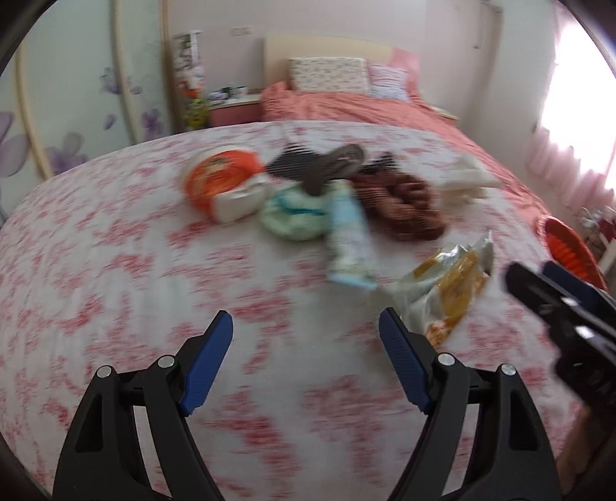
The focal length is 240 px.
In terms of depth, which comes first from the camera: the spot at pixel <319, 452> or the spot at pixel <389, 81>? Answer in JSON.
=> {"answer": "spot at pixel <319, 452>"}
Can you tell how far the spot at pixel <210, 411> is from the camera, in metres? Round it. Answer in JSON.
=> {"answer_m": 0.10}
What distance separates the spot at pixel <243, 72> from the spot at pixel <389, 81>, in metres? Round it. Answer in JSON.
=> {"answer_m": 1.33}
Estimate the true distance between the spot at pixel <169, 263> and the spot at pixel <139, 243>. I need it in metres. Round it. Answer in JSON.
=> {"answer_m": 0.05}
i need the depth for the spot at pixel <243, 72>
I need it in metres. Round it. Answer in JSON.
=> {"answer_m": 1.63}
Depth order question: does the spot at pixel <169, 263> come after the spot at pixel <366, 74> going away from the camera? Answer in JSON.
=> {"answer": false}
